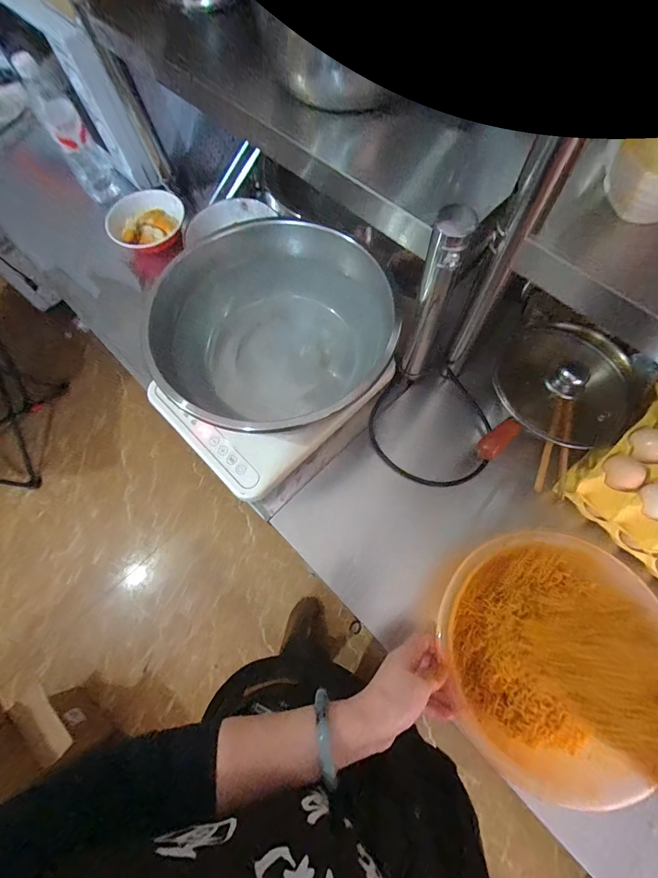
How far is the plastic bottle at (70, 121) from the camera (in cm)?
73.0
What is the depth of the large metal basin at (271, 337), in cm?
53.8
